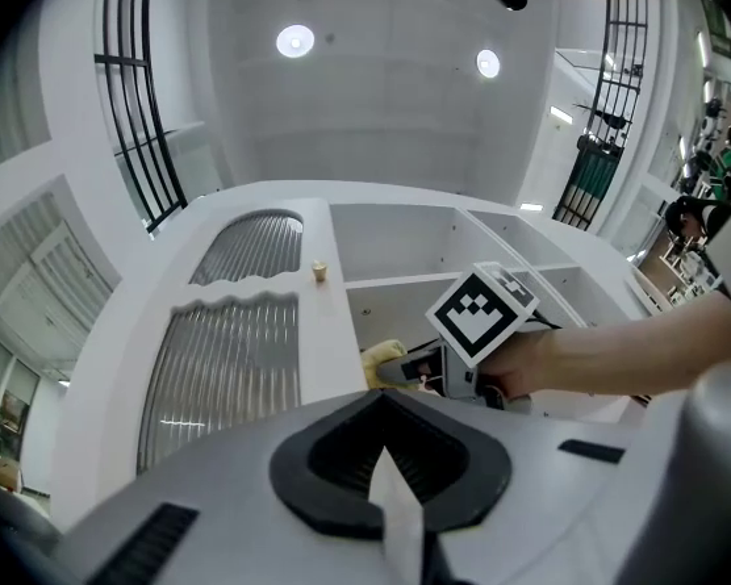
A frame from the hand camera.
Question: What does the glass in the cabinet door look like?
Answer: It is ribbed with narrow vertical lines running down it.

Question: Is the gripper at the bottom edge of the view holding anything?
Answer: Nothing that I can clearly see

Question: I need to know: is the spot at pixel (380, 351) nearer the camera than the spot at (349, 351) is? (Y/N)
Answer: N

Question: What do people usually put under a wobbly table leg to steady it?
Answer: A folded piece of paper or cardboard

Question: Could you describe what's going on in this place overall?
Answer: This is a wide, fisheye view of a bright indoor space with a white cabinet in front of the camera. A person's arm reaches in from the right with a handheld device near the open shelves. There are round ceiling lights above and black metal bars on both sides.

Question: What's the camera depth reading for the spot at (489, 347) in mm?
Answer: 137 mm

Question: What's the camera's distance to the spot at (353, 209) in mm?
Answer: 507 mm

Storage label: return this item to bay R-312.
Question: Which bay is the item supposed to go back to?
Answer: The item should go back to bay R-312.

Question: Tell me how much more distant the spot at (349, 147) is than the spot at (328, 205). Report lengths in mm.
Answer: 2372 mm

